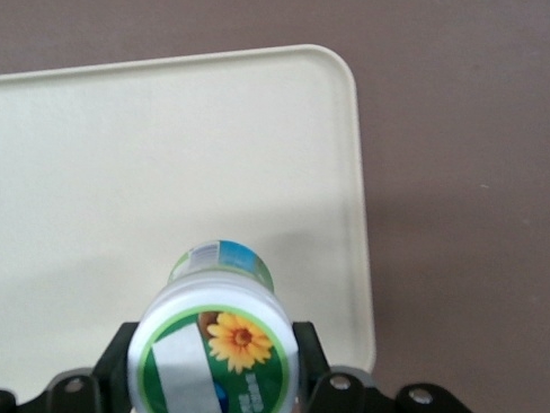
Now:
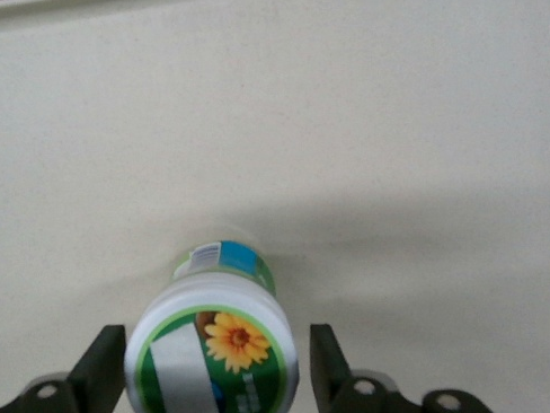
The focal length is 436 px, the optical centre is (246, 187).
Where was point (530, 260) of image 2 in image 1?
[314, 259]
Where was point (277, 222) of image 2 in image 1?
[148, 228]
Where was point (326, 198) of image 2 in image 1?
[180, 213]
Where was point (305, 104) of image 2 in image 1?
[168, 153]
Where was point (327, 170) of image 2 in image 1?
[181, 196]
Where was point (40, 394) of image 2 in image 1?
on the gripper
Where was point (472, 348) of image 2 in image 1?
hidden
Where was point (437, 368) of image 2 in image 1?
hidden
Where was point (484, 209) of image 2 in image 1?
[284, 225]
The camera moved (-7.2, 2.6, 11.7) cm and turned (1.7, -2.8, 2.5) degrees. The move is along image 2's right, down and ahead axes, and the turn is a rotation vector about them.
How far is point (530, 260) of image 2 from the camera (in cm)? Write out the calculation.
Match in image 1: (314, 259)
Lens distortion: small
Without the rotation = (314, 259) rotated by (-1.7, 2.8, -2.5) degrees = (340, 270)
Shift in x = 340 - 530 = -190 px
Pixels from centre = 340 - 246 = 94 px
Depth = (focal length * move right - pixels from centre * move ahead) / shift = (436 * (-7.2) - 94 * 11.7) / (-190) = (-3139.2 - 1099.8) / (-190) = -4239 / (-190) = 22.3 cm
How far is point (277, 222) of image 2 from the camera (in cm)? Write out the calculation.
Match in image 1: (148, 228)
Lens distortion: small
Without the rotation = (148, 228) rotated by (-1.7, 2.8, -2.5) degrees = (172, 244)
Shift in x = 172 - 277 = -105 px
Pixels from centre = 172 - 246 = -74 px
Depth = (focal length * move right - pixels from centre * move ahead) / shift = (436 * (-7.2) - (-74) * 11.7) / (-105) = (-3139.2 - (-865.8)) / (-105) = -2273.4 / (-105) = 21.7 cm
